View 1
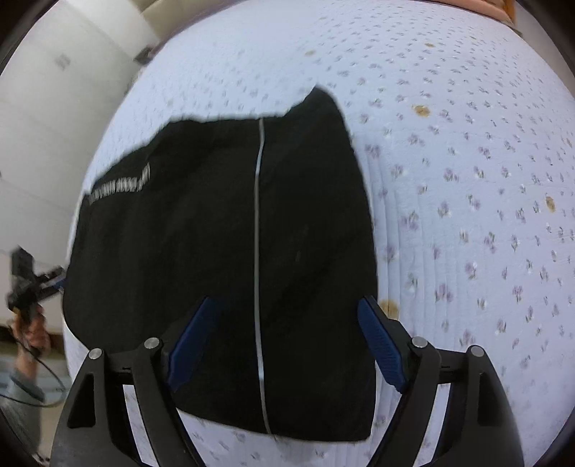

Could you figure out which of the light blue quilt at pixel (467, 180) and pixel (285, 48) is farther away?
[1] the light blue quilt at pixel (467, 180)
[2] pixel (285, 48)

2

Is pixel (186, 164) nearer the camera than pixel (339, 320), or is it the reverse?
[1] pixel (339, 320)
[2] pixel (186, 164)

1

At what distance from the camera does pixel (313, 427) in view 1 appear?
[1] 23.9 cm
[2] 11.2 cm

2

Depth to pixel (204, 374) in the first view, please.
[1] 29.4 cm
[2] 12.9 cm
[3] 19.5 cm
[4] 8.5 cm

2

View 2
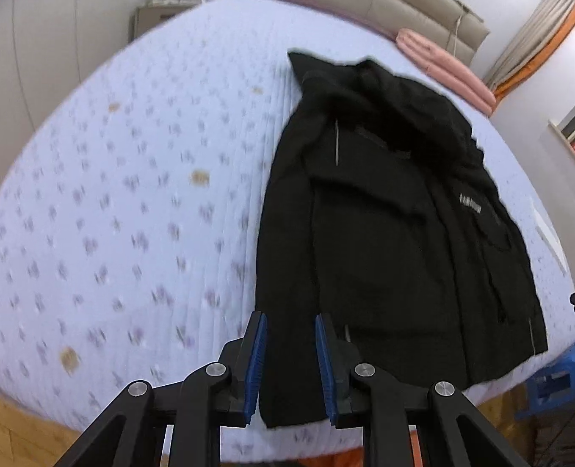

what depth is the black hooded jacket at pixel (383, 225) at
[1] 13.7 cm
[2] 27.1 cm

2

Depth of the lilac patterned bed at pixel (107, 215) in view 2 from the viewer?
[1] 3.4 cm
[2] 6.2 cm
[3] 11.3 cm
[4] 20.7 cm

4

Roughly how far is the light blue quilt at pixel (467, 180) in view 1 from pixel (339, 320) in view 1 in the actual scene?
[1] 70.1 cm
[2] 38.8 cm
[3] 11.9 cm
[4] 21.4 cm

4

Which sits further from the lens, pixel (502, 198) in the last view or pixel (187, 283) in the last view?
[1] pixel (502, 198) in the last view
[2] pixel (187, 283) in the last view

1

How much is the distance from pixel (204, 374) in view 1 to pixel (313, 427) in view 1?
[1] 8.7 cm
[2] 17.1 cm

1

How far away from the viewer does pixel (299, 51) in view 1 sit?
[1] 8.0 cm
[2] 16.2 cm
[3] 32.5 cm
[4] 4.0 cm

3

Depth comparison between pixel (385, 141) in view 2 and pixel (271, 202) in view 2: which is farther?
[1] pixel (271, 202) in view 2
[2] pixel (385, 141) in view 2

2

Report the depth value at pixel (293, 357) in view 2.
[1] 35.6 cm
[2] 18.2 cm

2

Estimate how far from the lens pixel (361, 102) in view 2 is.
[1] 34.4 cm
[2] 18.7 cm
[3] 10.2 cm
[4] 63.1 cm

1

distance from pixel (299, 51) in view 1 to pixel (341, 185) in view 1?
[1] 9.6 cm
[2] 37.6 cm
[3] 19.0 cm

2

